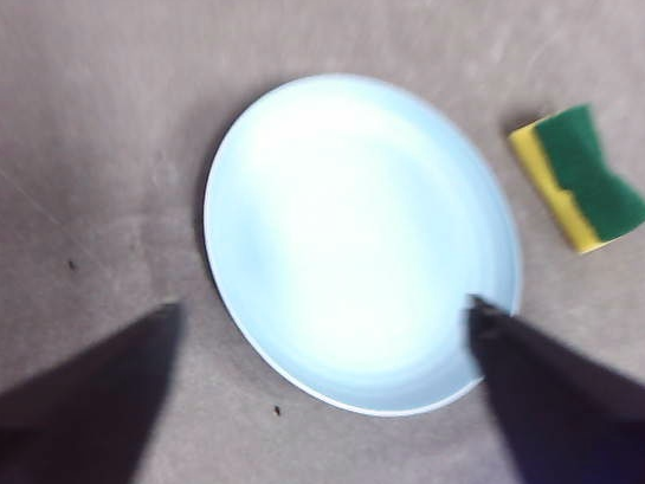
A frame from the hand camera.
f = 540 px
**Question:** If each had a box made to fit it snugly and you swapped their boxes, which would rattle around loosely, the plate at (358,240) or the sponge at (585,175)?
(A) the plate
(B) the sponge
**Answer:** B

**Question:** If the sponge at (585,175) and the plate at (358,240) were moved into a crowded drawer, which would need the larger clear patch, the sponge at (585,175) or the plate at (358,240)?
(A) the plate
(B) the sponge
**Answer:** A

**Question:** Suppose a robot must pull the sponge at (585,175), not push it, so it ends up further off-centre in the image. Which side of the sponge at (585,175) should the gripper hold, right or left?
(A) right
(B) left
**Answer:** A

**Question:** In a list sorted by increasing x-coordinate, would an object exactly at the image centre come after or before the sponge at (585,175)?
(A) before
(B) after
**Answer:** A

